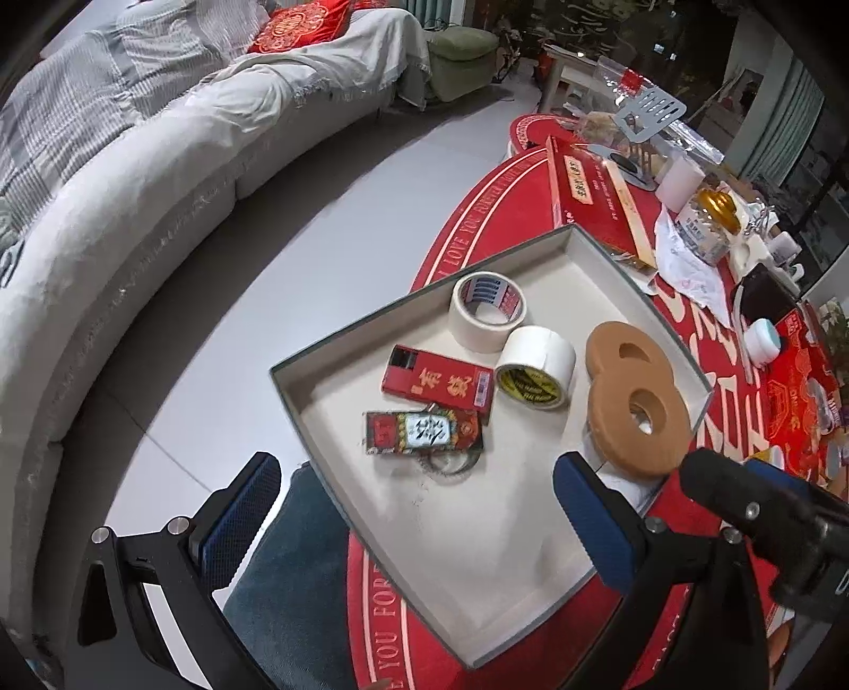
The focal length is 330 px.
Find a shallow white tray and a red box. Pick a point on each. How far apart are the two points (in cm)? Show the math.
Shallow white tray: pixel (476, 536), depth ≈ 17.3 cm
Red box: pixel (438, 382), depth ≈ 20.3 cm
Difference across the image ≈ 9.4 cm
Depth difference = 20.3 − 17.3 = 3.0 cm
Straight-line distance = √(difference across the image² + depth difference²) = √(9.4² + 3.0²) = 9.9 cm
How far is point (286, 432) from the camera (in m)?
0.617
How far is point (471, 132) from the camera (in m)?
1.284
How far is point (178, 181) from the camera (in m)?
0.451
